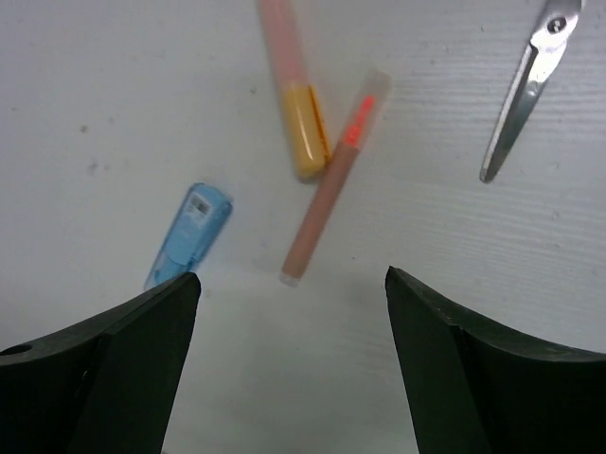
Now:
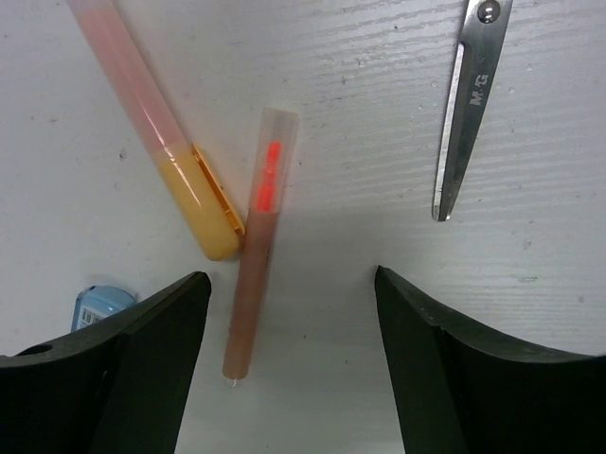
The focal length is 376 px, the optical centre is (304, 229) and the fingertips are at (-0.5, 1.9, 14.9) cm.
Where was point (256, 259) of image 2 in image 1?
[333, 183]
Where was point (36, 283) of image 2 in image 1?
[161, 174]
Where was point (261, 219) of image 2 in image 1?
[345, 152]
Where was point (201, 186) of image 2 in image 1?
[308, 117]
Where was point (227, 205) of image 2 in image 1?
[323, 135]
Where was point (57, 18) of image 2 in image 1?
out of view
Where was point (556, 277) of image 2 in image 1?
[575, 247]
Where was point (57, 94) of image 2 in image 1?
[220, 39]
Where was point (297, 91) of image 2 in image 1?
[396, 64]
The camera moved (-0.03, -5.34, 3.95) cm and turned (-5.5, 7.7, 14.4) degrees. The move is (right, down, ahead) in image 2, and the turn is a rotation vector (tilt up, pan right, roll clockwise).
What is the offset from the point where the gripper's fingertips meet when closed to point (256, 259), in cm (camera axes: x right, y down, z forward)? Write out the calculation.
In image 1: (333, 183)
Lens distortion: small
Corrected for the turn = (333, 183) rotated by (5.5, -7.7, -14.4) degrees = (266, 147)
Shift in y = 147 - 259 = -112 px
Pixels from centre = 147 - 229 = -82 px
Depth = (focal length × move down - pixels from centre × move ahead) / shift = (376 × (-5.34) - (-82) × 3.95) / (-112) = (-2007.84 - (-323.9)) / (-112) = -1683.94 / (-112) = 15.0 cm
Right of the camera = (x - centre x) × depth / focal length = (256 - 304) × 15.0 / 376 = -1.9 cm
Down from the camera = (y - centre y) × depth / focal length = (259 - 229) × 15.0 / 376 = 1.2 cm
Offset = (right, down, depth) - fingertips = (-1.9, 1.2, 15.0) - (-0.5, 1.9, 14.9) = (-1.4, -0.7, 0.1) cm
If I closed now, would that point be between the fingertips? maybe
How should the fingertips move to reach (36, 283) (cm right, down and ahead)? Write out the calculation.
In image 1: (161, 174)
Lens distortion: small
Corrected for the turn = (161, 174) rotated by (5.5, -7.7, -14.4) degrees = (82, 179)
Shift in y = 179 - 283 = -104 px
Pixels from centre = 179 - 229 = -50 px
Depth = (focal length × move down - pixels from centre × move ahead) / shift = (376 × (-5.34) - (-50) × 3.95) / (-104) = (-2007.84 - (-197.5)) / (-104) = -1810.34 / (-104) = 17.4 cm
Right of the camera ≈ -12.6 cm
Down from the camera ≈ 2.5 cm
Offset = (right, down, depth) - fingertips = (-12.6, 2.5, 17.4) - (-0.5, 1.9, 14.9) = (-12.1, 0.6, 2.5) cm
If I closed now, would that point be between the fingertips? no
